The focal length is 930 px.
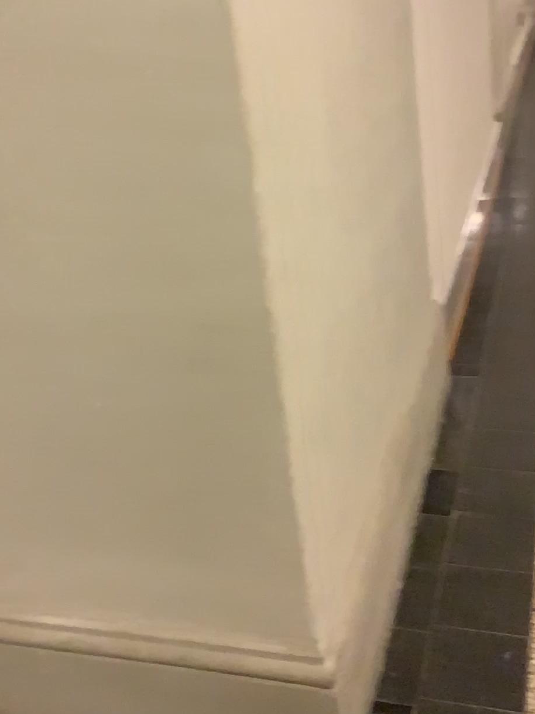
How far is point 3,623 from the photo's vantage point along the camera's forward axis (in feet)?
6.00

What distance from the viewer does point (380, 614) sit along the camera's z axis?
208cm

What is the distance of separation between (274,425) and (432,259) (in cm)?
230

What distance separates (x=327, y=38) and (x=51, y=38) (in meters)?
0.82

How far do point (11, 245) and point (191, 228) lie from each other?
30cm

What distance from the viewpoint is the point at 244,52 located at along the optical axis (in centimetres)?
136

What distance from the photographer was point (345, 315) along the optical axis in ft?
6.65

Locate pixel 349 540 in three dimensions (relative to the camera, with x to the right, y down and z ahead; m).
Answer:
(0.17, 0.38, 2.00)

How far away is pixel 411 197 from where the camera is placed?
2965mm

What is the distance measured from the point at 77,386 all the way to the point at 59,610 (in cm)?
50

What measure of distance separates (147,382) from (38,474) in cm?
31

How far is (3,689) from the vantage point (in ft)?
6.22

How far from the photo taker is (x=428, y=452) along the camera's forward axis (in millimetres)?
2625

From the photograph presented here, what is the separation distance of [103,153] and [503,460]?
1586 mm

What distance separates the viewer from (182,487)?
1.56 meters

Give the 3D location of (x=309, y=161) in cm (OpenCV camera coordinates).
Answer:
(8, -37, 176)

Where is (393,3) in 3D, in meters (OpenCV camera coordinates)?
(0.39, -1.08, 2.79)

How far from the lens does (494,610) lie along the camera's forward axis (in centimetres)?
204
